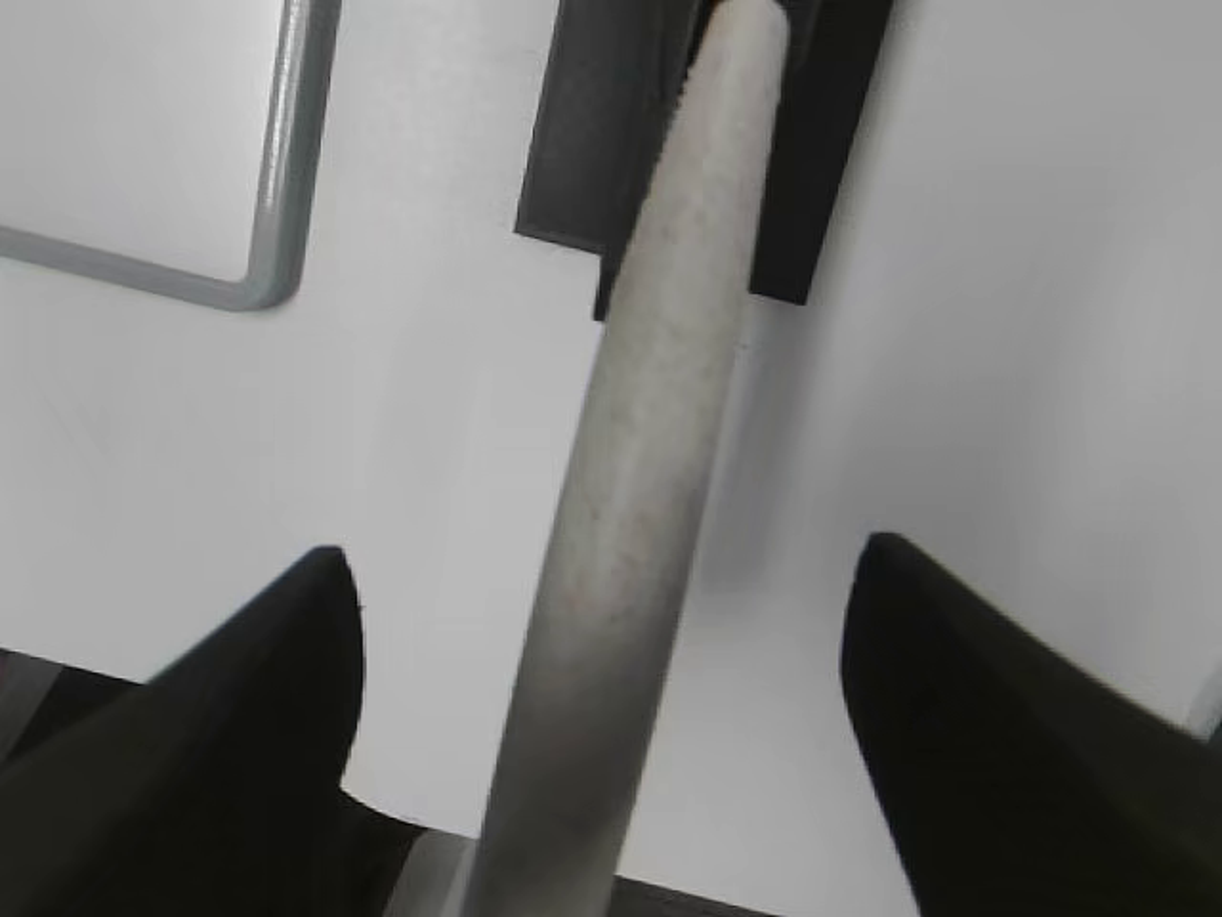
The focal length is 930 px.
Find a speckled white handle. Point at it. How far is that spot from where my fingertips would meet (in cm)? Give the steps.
Where the fingertips would meet: at (605, 619), depth ~ 12.1 cm
Speckled white handle: at (650, 461), depth ~ 10.9 cm
Forward = object depth - fingertip depth = 10.9 - 12.1 = -1.2 cm
Right of the fingertips ~ 0.5 cm
Down from the fingertips ~ -2.1 cm
Distance = sqrt(forward**2 + right**2 + down**2) = sqrt((-1.2)**2 + 0.5**2 + (-2.1)**2) = 2.5 cm
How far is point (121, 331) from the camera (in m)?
0.258
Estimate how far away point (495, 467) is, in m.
0.263
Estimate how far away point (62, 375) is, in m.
0.263
